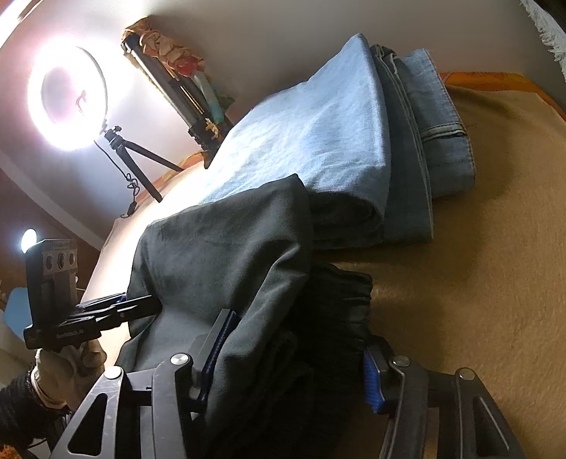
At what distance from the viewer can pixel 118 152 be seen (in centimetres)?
39.0

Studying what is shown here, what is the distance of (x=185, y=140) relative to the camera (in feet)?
1.614

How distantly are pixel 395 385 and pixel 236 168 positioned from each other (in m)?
0.219

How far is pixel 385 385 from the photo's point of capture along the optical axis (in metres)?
0.061

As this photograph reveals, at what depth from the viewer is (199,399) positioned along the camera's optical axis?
5.8 cm

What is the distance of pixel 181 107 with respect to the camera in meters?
0.320

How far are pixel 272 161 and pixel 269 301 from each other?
0.146m

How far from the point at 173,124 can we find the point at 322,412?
0.558 metres

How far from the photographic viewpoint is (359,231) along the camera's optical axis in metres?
0.124

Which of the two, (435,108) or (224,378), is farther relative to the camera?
(435,108)

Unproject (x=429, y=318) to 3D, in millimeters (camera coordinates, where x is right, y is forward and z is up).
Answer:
(72, 93, -42)

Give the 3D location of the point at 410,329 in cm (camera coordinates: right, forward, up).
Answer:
(6.3, 9.5, -4.8)

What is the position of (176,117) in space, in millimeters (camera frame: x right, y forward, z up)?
(-231, 436, 249)

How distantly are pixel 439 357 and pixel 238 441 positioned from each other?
9.6 centimetres

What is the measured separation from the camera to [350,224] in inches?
4.85

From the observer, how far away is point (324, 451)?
73mm

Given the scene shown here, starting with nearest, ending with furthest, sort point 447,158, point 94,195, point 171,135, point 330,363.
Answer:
1. point 330,363
2. point 447,158
3. point 171,135
4. point 94,195

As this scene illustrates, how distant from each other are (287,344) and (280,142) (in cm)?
18.5

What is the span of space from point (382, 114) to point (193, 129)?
30.8 cm

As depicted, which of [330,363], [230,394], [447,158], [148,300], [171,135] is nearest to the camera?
[230,394]

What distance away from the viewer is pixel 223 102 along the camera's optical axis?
1.179 ft

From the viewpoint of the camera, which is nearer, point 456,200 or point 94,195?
point 456,200

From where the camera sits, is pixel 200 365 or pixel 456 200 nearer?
pixel 200 365
